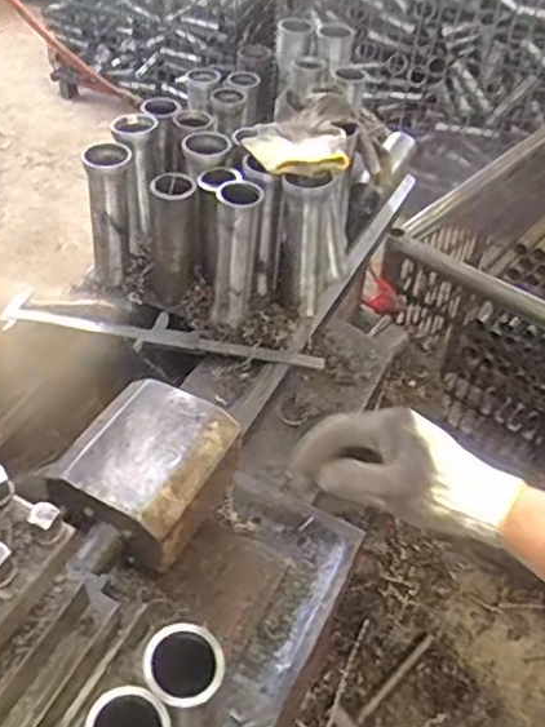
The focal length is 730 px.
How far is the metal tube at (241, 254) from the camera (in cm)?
86.8
